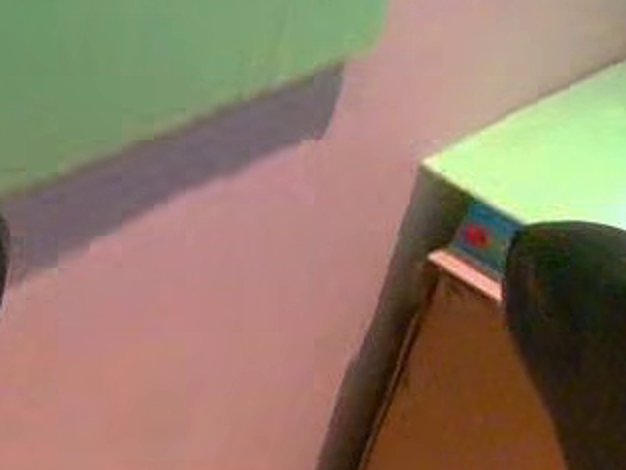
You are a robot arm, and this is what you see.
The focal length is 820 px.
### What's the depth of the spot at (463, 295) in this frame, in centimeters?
roughly 55.4 cm

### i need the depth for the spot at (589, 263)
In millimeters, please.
roughly 91 mm

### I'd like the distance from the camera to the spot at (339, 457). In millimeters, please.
roughly 792 mm

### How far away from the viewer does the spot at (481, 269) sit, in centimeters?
roughly 55.1 cm

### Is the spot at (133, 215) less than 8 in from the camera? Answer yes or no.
no

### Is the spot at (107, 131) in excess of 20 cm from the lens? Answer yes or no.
yes

